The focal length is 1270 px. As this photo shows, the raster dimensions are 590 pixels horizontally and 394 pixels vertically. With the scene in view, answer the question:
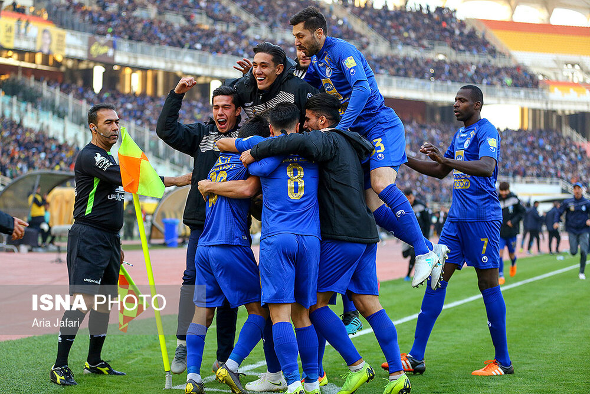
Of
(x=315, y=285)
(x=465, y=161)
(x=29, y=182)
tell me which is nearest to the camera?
(x=315, y=285)

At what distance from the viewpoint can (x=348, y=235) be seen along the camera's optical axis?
8.84 meters

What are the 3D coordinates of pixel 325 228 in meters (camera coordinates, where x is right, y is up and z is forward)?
(0.21, -0.22, 8.95)

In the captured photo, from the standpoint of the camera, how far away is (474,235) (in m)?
10.9

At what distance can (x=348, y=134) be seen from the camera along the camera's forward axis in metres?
9.09

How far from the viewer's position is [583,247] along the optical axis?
28.5 metres

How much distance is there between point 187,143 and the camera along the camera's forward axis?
10875 mm

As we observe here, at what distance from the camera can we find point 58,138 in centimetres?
5912

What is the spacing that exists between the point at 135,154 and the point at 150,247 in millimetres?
34647

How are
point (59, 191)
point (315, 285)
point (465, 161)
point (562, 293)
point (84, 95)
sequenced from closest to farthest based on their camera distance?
1. point (315, 285)
2. point (465, 161)
3. point (562, 293)
4. point (59, 191)
5. point (84, 95)

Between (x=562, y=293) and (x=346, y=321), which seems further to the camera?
(x=562, y=293)

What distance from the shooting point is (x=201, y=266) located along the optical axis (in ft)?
30.3

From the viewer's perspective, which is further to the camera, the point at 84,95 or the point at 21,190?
the point at 84,95

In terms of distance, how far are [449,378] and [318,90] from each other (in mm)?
2623

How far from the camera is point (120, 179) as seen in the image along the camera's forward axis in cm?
1068

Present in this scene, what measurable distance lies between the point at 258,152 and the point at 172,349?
494 centimetres

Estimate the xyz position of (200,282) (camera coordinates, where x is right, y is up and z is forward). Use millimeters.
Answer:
(-686, -620, 9266)

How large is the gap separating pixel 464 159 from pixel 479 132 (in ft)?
1.03

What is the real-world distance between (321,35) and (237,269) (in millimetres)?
2135

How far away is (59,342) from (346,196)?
2.83 meters

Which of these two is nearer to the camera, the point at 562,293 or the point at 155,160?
the point at 562,293

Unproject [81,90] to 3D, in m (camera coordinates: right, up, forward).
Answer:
(-12.54, 6.23, 74.50)

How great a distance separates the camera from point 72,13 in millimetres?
76437
